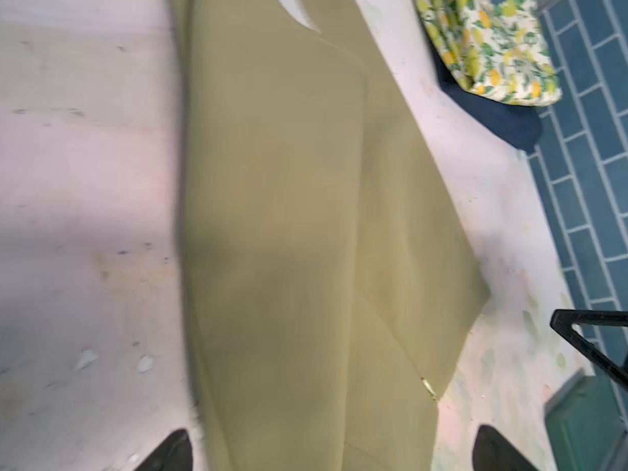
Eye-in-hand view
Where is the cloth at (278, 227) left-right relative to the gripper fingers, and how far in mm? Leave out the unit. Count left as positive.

+31

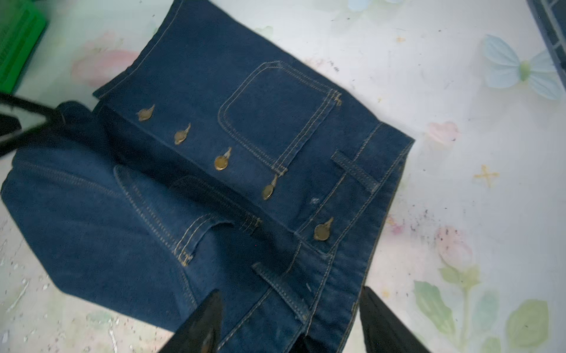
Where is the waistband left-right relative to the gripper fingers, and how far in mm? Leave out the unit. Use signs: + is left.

-69

